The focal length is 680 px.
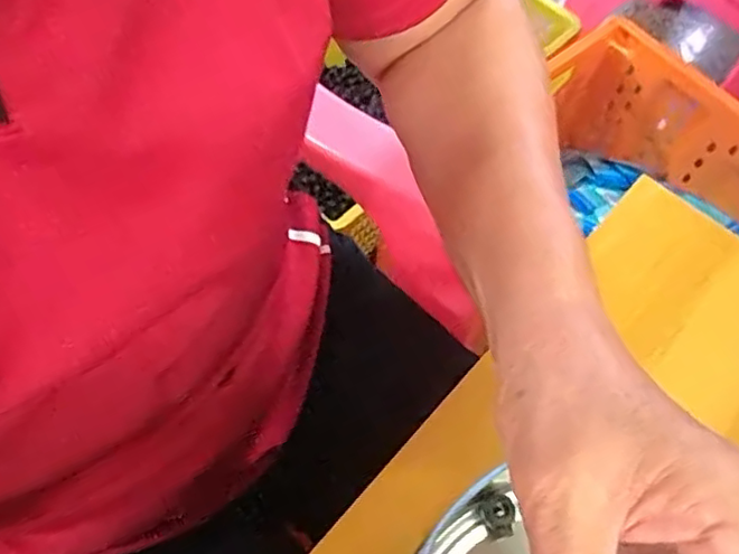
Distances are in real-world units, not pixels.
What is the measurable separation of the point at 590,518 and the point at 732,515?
0.034 meters

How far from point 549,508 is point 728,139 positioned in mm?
768

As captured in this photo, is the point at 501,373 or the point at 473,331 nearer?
the point at 501,373

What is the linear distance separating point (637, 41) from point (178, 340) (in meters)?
0.750

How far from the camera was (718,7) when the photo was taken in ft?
2.803

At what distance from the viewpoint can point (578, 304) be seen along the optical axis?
234mm

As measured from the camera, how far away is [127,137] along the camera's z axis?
22.3 centimetres

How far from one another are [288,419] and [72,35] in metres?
0.296

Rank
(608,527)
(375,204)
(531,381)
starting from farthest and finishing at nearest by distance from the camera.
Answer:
(375,204), (531,381), (608,527)

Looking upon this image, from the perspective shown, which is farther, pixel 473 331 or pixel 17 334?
pixel 473 331

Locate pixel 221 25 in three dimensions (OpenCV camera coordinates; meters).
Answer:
(-0.052, -0.089, 0.240)

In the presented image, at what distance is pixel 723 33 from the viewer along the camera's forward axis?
1.205 m

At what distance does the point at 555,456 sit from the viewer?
186mm

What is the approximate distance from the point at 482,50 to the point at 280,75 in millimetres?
111

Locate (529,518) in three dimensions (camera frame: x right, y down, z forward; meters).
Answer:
(0.044, 0.066, 0.184)

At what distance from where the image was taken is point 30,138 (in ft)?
0.659

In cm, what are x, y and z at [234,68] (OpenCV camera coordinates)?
(-4.9, -7.6, 24.9)

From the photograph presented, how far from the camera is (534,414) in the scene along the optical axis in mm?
198

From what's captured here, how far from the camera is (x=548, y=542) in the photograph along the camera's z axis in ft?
0.585

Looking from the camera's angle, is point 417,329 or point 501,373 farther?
point 417,329

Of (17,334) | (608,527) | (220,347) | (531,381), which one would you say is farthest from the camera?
(220,347)

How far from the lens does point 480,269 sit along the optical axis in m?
0.271

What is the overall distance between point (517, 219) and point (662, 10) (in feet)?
4.098
